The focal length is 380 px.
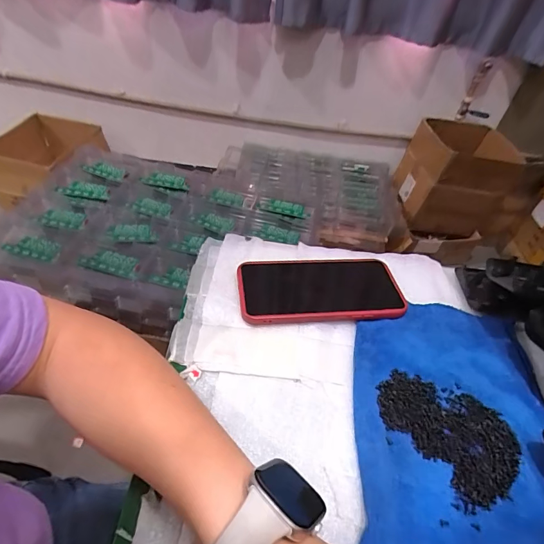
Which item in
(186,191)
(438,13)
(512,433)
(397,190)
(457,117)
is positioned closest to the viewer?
(512,433)

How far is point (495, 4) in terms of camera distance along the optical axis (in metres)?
1.167

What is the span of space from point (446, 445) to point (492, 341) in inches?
4.99

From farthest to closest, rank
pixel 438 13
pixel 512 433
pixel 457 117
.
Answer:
1. pixel 457 117
2. pixel 438 13
3. pixel 512 433

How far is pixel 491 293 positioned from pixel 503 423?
0.149 metres

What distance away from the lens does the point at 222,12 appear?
109.9cm

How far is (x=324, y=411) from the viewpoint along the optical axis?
305mm

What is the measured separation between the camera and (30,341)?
0.857 feet

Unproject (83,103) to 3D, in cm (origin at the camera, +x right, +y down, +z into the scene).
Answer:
(-73.1, -65.4, 146.3)

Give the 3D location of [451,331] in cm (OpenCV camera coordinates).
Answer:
(17.4, 5.8, 36.5)

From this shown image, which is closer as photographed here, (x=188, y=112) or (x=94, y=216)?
(x=94, y=216)

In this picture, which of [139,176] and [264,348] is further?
[139,176]

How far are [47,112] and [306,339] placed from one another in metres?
1.629

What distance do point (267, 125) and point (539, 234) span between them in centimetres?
114.0

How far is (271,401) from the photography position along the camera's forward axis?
0.303m

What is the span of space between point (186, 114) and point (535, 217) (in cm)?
137.5

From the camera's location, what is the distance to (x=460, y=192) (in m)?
1.332

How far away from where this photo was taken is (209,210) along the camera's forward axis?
3.074 feet

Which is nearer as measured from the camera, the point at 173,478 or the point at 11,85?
the point at 173,478

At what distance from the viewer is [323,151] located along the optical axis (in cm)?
165.7

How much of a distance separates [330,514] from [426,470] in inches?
3.11

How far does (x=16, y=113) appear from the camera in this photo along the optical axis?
4.932 feet

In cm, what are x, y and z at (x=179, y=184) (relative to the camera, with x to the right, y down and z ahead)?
(-23.3, -22.2, 95.1)
